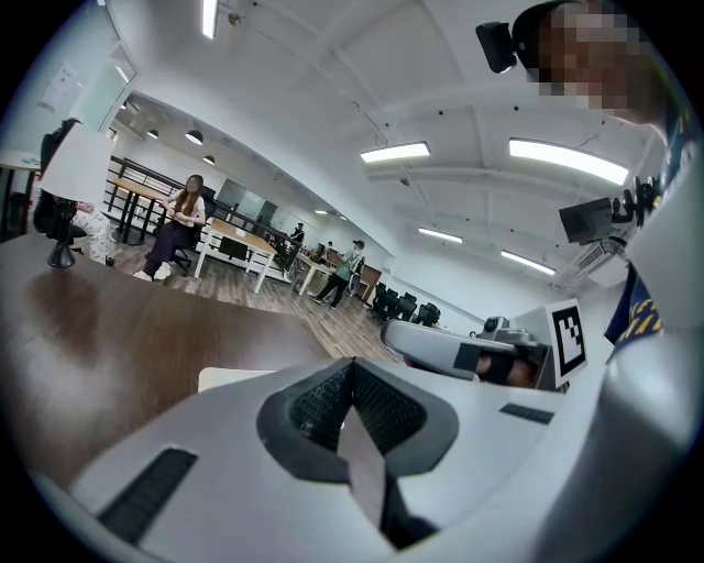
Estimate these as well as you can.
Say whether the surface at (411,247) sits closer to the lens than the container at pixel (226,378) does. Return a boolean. false
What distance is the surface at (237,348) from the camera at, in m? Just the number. 0.378
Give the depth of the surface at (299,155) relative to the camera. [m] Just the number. 2.853
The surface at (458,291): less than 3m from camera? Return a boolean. false
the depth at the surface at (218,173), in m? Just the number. 5.305
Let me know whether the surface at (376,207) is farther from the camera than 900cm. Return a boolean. false
